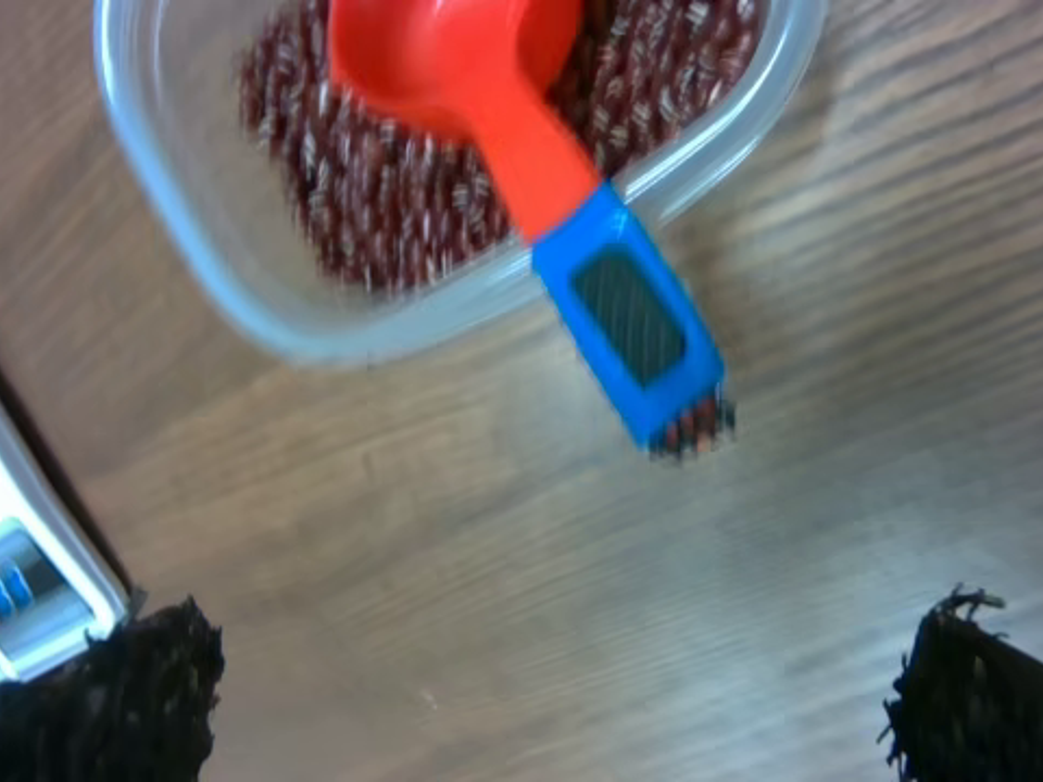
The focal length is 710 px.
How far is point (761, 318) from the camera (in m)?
0.212
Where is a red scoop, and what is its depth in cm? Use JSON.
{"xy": [457, 87], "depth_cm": 15.4}
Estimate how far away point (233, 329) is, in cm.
26.5
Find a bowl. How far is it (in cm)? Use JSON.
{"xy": [168, 42], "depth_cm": 17.4}
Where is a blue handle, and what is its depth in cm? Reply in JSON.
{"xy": [642, 335], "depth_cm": 13.1}
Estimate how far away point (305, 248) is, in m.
0.196
